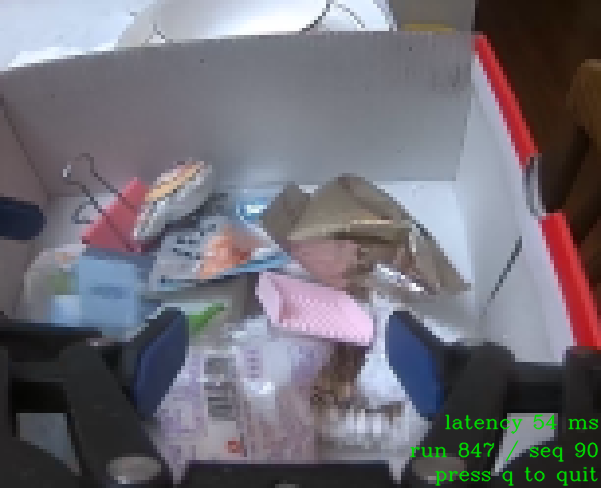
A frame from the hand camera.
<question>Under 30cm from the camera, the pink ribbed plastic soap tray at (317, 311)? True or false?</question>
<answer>true</answer>
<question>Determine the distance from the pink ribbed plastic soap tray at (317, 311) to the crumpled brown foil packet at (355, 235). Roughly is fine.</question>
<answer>About 4cm.</answer>
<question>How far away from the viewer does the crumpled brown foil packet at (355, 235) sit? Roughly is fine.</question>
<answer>Estimated at 22cm.</answer>
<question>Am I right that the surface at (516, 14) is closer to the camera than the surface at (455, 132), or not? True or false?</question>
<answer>false</answer>
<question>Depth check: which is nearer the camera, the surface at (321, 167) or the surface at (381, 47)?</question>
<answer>The surface at (381, 47) sits closer.</answer>
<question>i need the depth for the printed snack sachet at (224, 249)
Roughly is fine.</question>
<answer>It's about 26cm away.</answer>
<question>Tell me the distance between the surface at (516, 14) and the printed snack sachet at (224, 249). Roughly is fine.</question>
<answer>About 202cm.</answer>
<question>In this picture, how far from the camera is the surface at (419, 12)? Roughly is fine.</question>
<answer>122cm or so.</answer>
